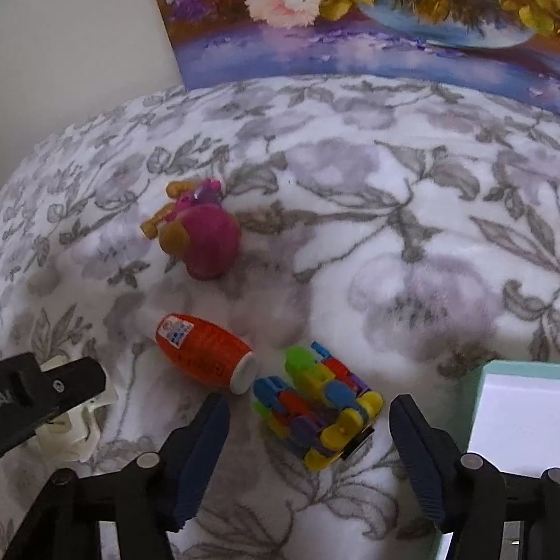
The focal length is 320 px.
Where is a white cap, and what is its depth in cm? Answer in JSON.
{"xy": [243, 374], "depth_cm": 13.3}
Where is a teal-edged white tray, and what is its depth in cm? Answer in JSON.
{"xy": [532, 405], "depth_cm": 11.4}
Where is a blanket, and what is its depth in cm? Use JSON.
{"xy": [404, 210], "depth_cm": 16.9}
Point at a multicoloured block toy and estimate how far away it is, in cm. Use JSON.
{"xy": [322, 410], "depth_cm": 10.5}
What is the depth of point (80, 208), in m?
0.24
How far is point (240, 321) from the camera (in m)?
0.16
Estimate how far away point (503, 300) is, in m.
0.14
